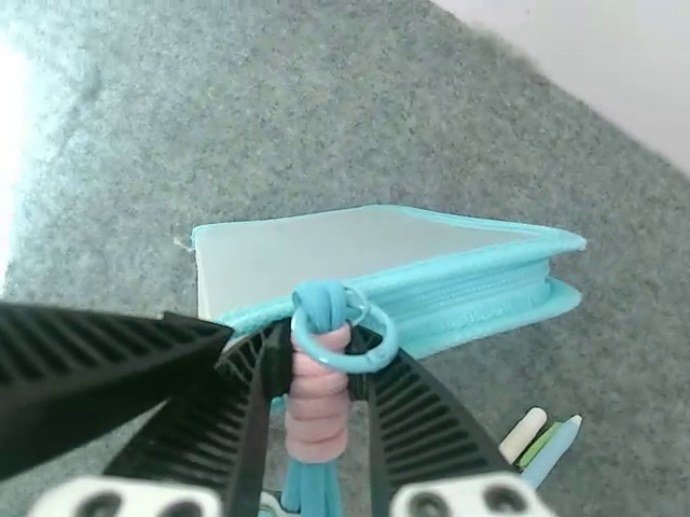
**Depth to the point at (162, 123), please. A rough figure will do.**
It's about 35 cm away.

**Measure the point at (320, 466) to the point at (447, 18), straight line. A rough figure will do.**
Straight line: 38 cm.

**What is the range offset of the point at (541, 51) behind the point at (320, 466)? A rough figure will do.**
About 25 cm.

